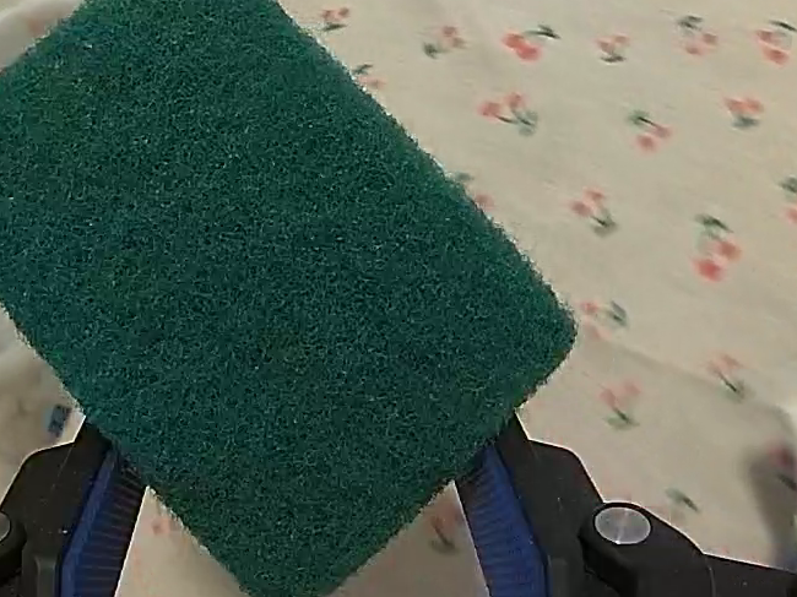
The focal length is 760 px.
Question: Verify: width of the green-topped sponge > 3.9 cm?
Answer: yes

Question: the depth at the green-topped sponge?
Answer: 9.3 cm

